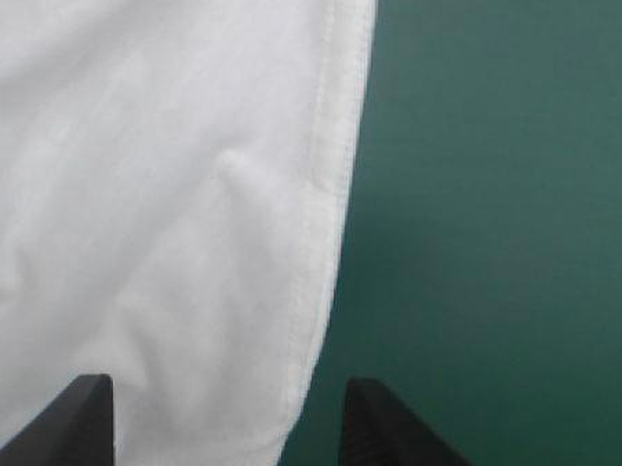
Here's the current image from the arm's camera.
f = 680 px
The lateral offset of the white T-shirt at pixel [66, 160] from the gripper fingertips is 0.038 meters to the left.
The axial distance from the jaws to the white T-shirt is 0.055 meters.
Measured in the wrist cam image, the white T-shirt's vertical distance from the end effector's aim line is 0.035 meters up.
